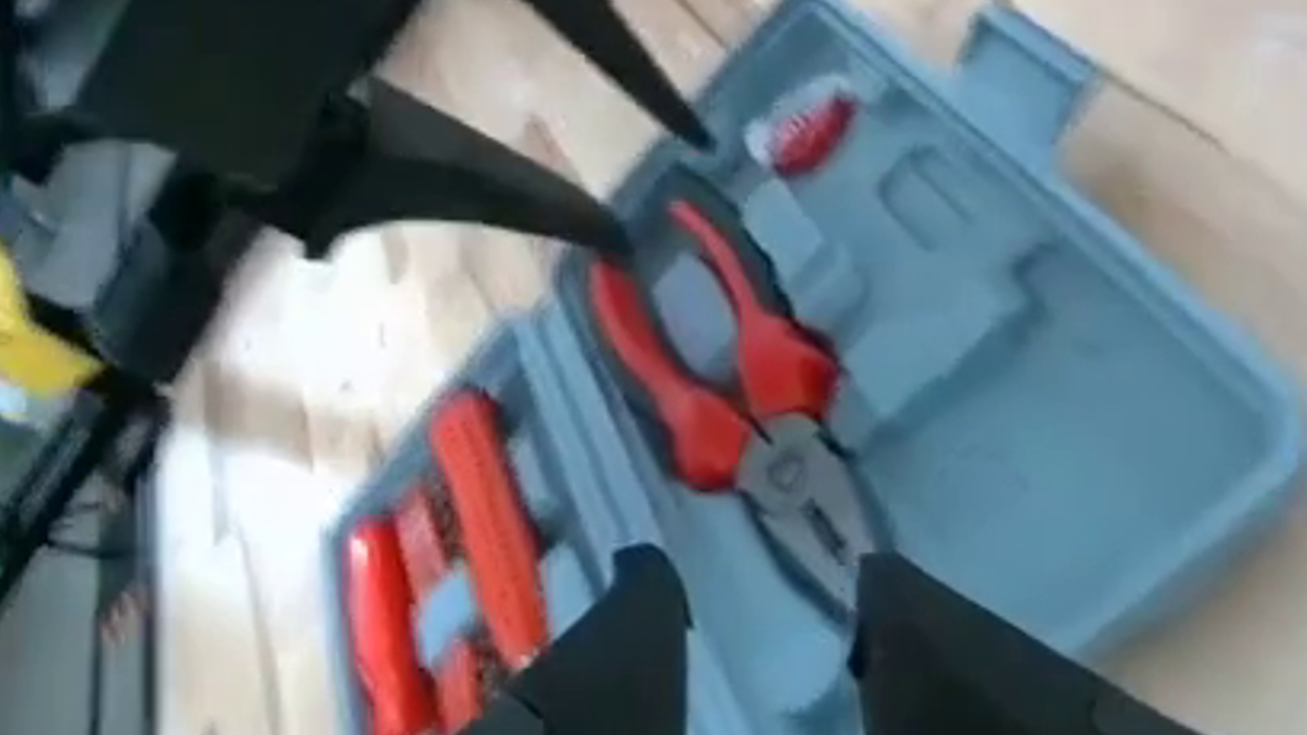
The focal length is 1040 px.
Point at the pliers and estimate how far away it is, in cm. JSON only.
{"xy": [755, 455], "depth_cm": 24.8}
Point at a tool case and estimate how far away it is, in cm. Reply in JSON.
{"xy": [1065, 423], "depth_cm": 20.9}
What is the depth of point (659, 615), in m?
0.089
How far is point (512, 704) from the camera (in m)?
0.071
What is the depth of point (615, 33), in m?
0.220
